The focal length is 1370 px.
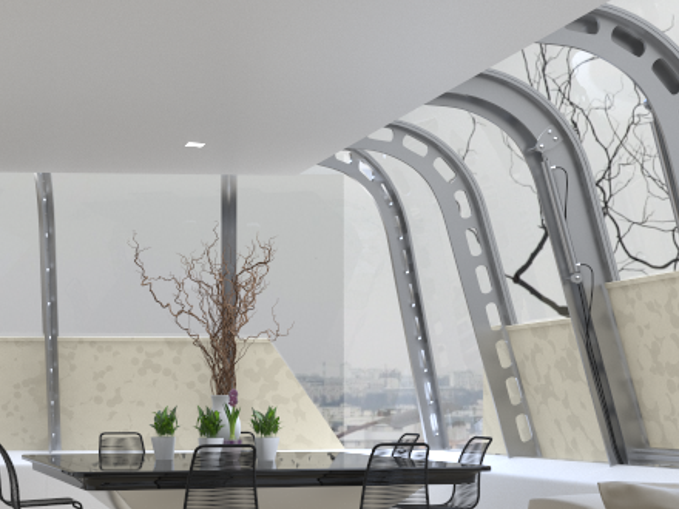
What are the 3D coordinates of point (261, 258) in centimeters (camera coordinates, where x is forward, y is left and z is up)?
(1196, 68, -4)

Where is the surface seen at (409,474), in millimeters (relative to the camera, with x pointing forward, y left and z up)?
(7971, -413, -1292)

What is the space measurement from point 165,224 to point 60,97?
388 centimetres

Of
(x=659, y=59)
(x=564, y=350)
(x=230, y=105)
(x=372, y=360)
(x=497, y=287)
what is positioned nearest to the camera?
(x=659, y=59)

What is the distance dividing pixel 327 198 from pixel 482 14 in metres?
5.56

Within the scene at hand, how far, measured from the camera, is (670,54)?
7.58 metres

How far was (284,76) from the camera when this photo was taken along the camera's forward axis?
752 centimetres

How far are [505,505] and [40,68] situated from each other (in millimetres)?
4673

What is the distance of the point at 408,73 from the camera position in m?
7.46

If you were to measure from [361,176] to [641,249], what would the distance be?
11.1 ft

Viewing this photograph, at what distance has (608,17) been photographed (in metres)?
7.50

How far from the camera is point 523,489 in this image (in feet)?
31.4

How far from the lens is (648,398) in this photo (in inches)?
346

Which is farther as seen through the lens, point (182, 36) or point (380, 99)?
point (380, 99)

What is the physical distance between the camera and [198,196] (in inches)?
463

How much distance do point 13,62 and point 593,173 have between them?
376 centimetres

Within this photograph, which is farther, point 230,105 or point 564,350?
point 564,350

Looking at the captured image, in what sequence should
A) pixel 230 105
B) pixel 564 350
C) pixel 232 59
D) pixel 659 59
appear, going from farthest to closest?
1. pixel 564 350
2. pixel 230 105
3. pixel 659 59
4. pixel 232 59

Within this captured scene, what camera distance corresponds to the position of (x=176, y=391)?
39.5 ft

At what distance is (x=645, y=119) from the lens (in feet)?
26.9

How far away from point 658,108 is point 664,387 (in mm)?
1962

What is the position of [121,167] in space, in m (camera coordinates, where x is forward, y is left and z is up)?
(10.30, 1.63, 0.64)
